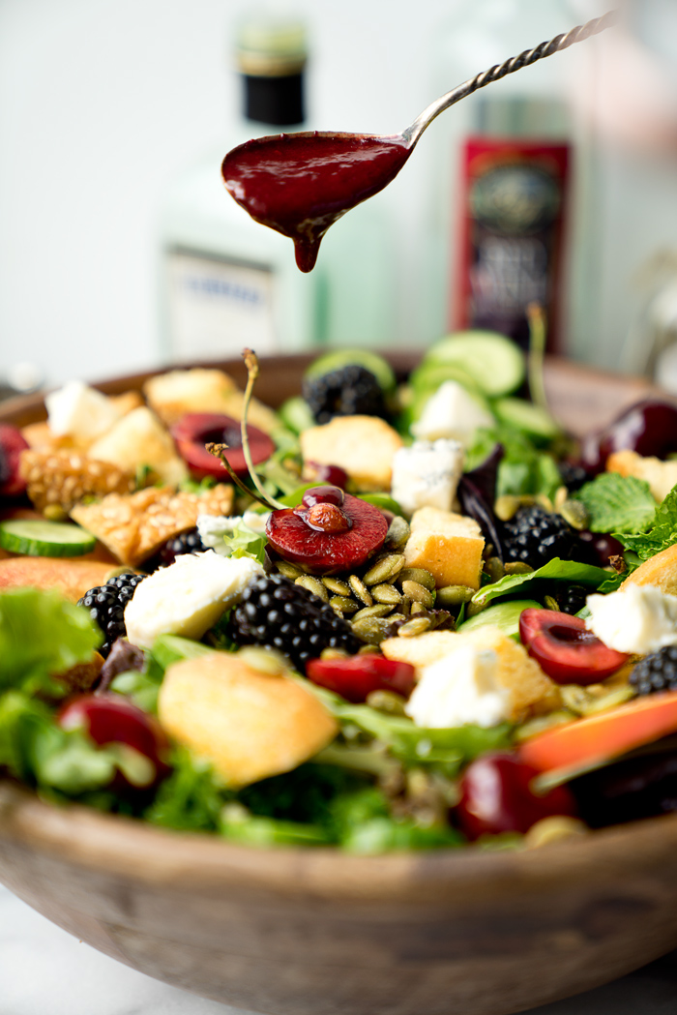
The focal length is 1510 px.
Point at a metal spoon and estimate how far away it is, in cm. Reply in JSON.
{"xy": [346, 161], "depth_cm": 37.4}
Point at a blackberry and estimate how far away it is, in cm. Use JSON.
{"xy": [288, 620], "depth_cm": 34.6}
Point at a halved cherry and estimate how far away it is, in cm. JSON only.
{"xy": [506, 796], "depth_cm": 29.7}
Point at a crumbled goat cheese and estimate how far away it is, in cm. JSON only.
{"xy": [187, 596], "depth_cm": 35.6}
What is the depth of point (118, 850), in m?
0.281
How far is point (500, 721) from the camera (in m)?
0.324
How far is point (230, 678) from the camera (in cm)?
31.7
